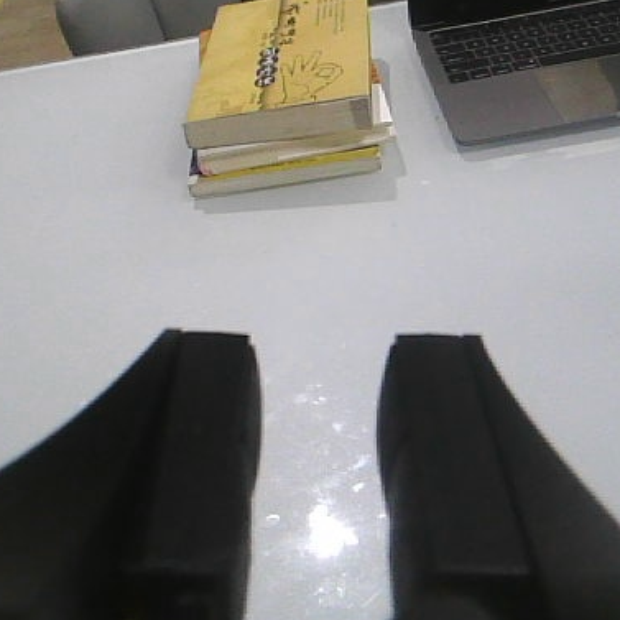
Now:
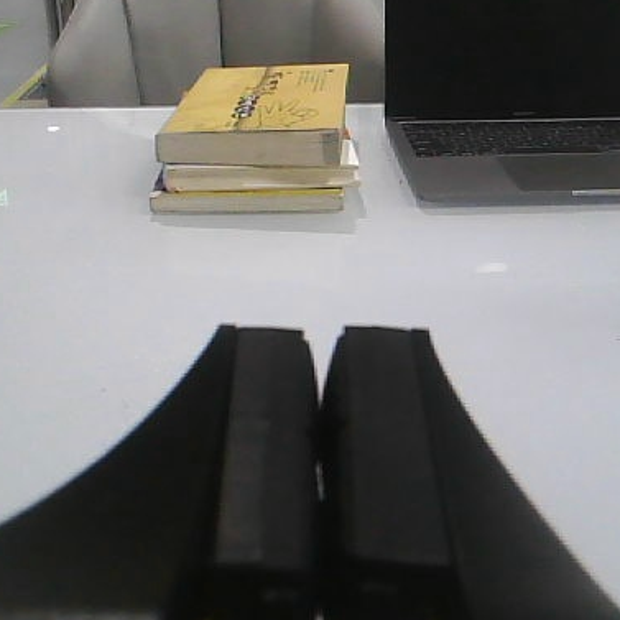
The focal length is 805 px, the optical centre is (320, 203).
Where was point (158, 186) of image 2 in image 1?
[194, 170]
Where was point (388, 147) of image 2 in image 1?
[420, 68]
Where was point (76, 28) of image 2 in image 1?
out of view
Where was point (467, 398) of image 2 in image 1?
[526, 409]
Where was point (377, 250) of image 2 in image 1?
[421, 220]
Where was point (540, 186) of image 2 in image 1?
[582, 110]
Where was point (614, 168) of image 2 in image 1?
out of view
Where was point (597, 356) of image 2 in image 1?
out of view
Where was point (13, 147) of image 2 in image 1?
[44, 120]
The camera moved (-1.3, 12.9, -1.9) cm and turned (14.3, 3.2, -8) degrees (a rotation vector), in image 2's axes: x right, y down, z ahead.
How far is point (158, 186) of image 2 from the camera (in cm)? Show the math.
In image 1: (194, 170)
Lens distortion: small
Corrected for the turn = (194, 170) rotated by (-14.3, -3.2, 8) degrees = (136, 352)
Shift in y = 352 - 186 = 166 px
Pixels from centre = 352 - 203 = 149 px
Depth = (focal length * move down - pixels from centre * move ahead) / shift = (805 * 12.9 - 149 * (-1.9)) / 166 = (10384.5 - (-283.1)) / 166 = 10667.6 / 166 = 64.3 cm
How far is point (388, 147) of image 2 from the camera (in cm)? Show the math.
In image 1: (420, 68)
Lens distortion: small
Corrected for the turn = (420, 68) rotated by (-14.3, -3.2, 8) degrees = (377, 282)
Shift in y = 282 - 147 = 135 px
Pixels from centre = 282 - 203 = 79 px
Depth = (focal length * move down - pixels from centre * move ahead) / shift = (805 * 12.9 - 79 * (-1.9)) / 135 = (10384.5 - (-150.1)) / 135 = 10534.6 / 135 = 78.0 cm
